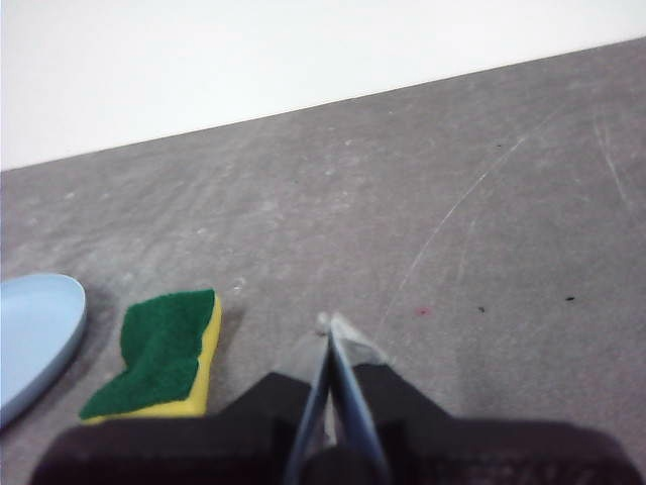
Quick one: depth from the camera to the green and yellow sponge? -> ~287 millimetres
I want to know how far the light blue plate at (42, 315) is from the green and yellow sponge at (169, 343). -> ~190 millimetres
